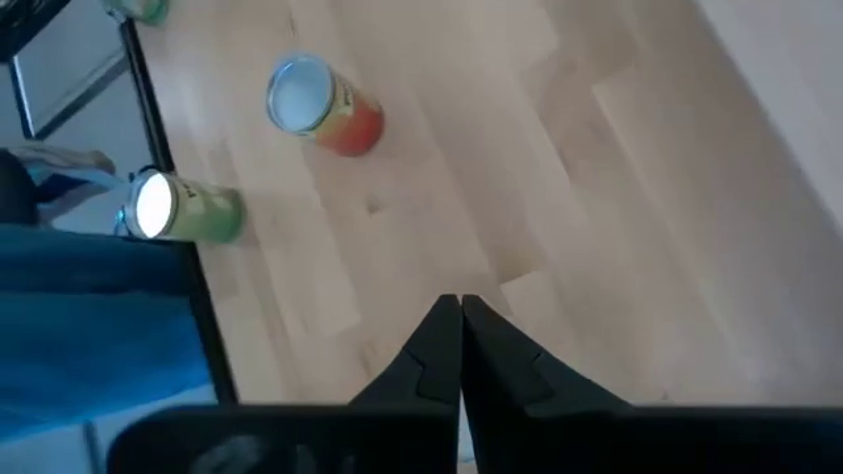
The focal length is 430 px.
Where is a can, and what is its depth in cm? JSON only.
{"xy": [320, 109], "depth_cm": 35.5}
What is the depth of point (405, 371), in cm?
6.4
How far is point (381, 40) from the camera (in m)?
0.448
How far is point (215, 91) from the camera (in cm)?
53.5
